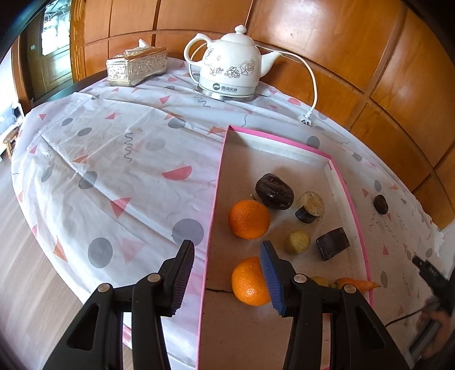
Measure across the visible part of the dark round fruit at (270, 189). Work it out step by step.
True span ≈ 4.5 cm
Edges: (258, 180), (290, 206)
Apparent span = √((290 - 258)² + (206 - 180)²) = 41 px
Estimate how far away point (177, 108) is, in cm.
29.8
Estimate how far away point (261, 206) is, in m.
0.15
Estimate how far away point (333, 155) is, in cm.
31.4
